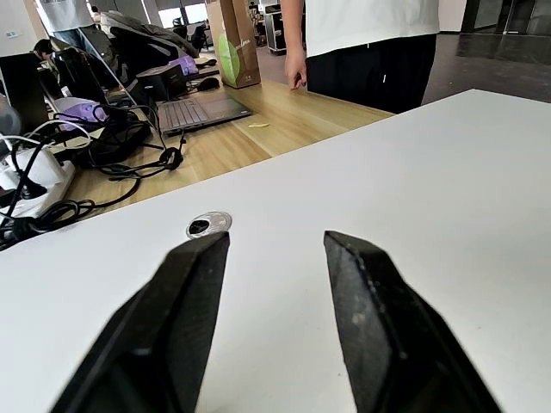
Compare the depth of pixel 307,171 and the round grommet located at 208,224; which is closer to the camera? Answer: the round grommet located at 208,224
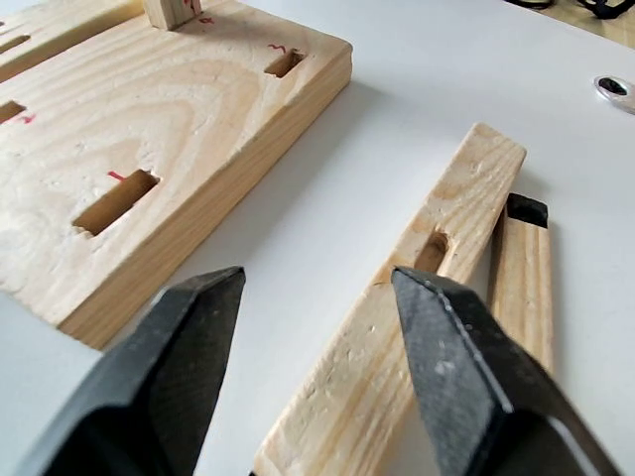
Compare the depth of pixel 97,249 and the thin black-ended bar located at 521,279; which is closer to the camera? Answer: pixel 97,249
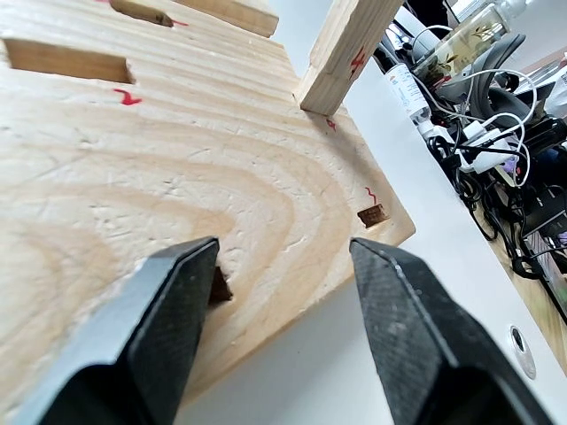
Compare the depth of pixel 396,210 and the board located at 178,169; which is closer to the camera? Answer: the board located at 178,169
